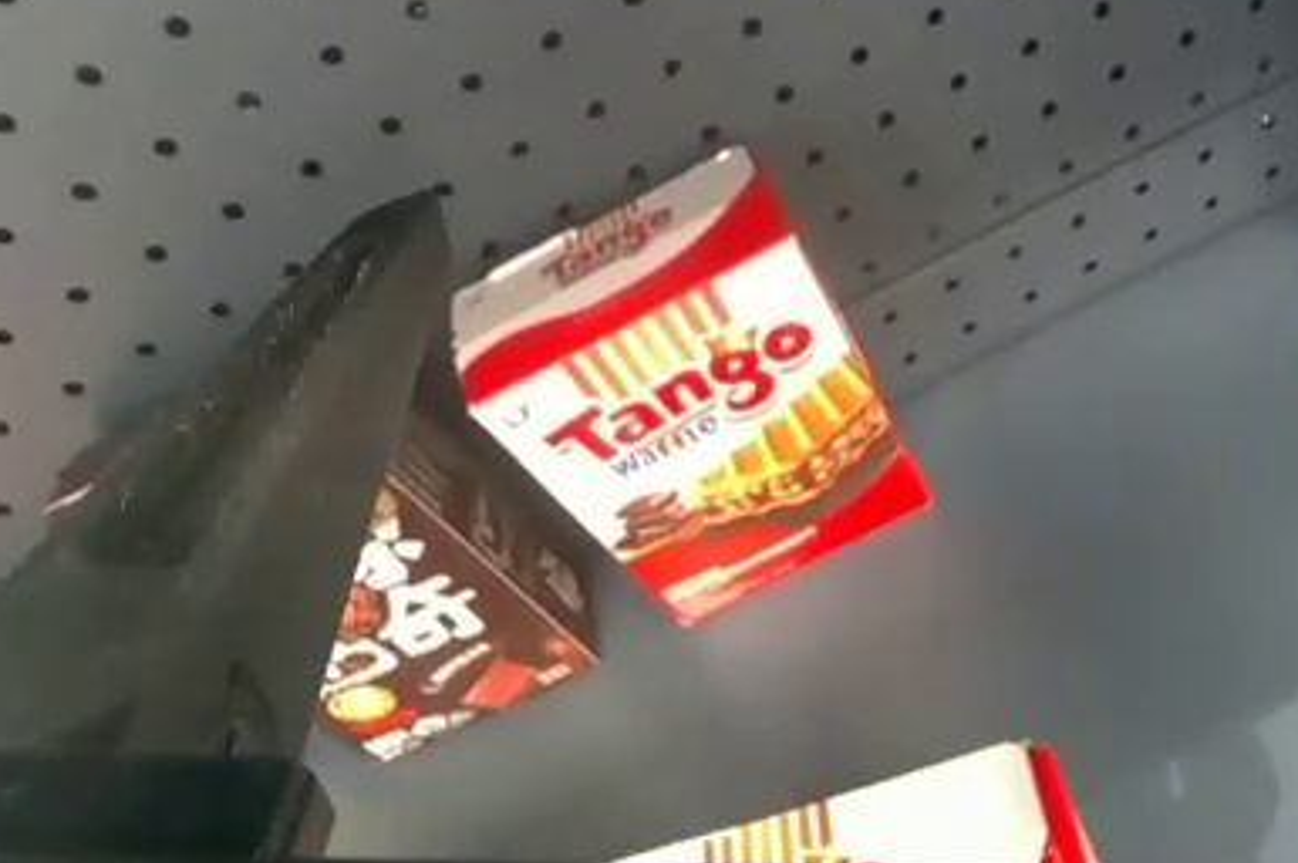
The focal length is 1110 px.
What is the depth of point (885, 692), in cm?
34.1
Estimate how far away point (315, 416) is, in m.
0.091
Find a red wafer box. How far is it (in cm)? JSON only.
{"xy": [665, 375], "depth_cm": 30.7}
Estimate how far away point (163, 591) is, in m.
0.074
